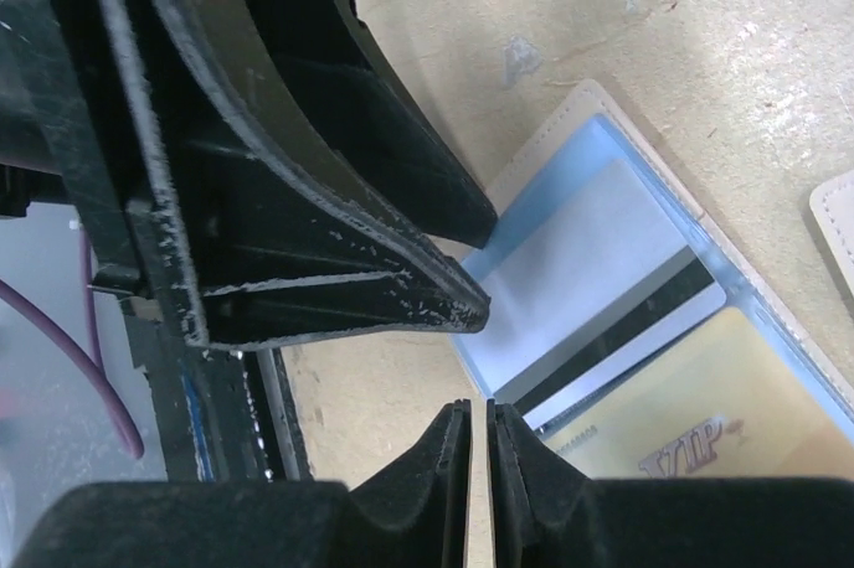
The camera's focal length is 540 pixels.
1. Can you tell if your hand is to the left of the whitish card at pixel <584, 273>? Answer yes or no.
Yes.
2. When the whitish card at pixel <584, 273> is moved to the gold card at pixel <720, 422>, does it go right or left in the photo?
Right.
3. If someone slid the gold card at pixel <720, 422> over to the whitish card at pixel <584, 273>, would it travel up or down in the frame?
Up.
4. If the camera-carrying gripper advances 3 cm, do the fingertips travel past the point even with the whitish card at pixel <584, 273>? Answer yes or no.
No.
